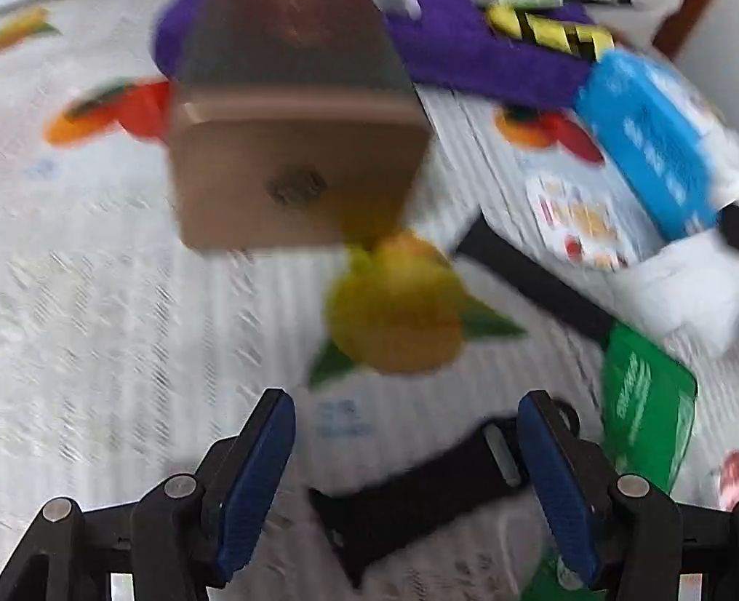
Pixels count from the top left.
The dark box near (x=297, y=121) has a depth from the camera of 11.6 cm.
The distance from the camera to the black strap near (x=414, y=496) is 12.5 cm.
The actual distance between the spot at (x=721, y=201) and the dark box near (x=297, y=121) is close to 21.8 cm.
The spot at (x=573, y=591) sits 11.1 cm from the camera.
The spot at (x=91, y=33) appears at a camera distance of 21.7 cm.
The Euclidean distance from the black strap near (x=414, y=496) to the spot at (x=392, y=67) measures 13.7 cm.
